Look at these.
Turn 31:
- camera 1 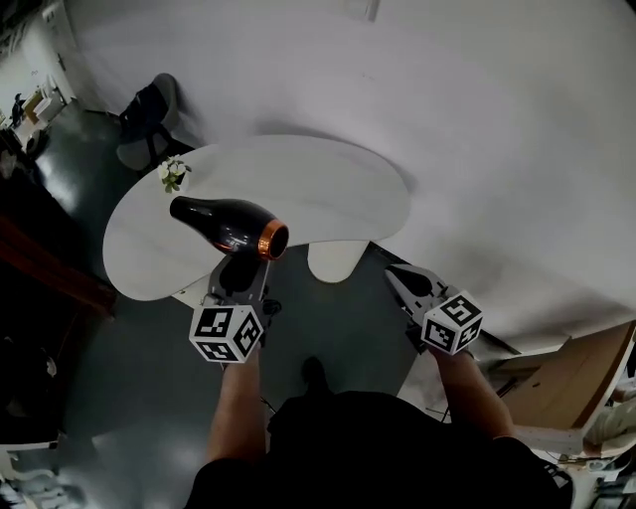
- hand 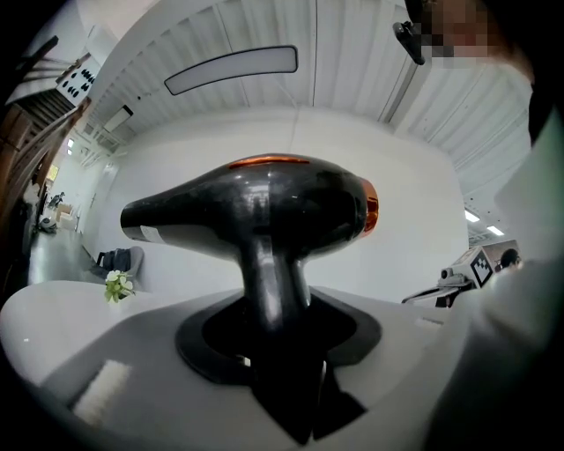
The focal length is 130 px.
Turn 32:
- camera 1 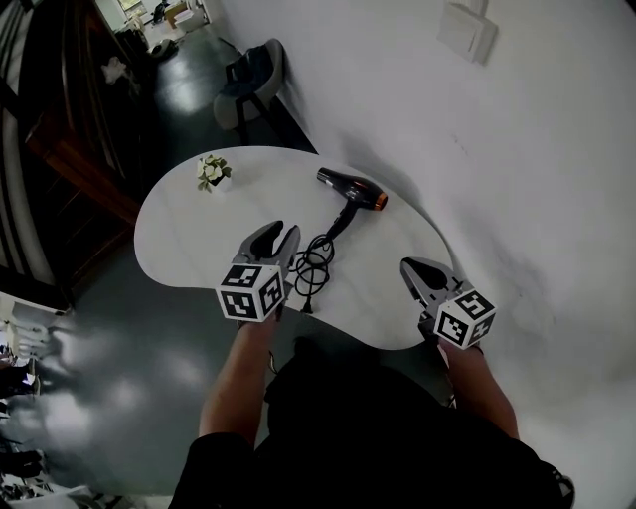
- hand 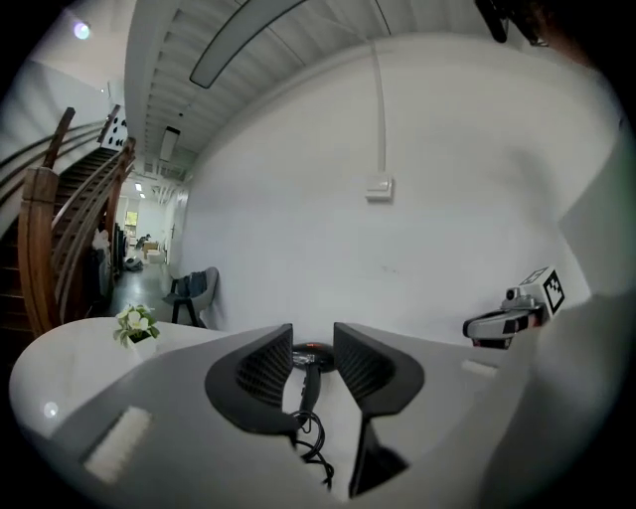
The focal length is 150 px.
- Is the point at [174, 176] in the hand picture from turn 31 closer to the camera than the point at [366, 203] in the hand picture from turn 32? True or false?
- false
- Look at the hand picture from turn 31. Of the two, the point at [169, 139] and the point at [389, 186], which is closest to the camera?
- the point at [389, 186]
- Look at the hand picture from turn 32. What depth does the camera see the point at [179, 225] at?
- around 2239 millimetres
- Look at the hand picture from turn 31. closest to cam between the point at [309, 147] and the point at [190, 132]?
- the point at [309, 147]
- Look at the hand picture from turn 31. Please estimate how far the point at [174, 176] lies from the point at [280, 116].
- around 1182 millimetres
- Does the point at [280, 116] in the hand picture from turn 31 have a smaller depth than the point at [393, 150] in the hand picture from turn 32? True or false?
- false
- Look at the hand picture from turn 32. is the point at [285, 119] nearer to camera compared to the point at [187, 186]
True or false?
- true
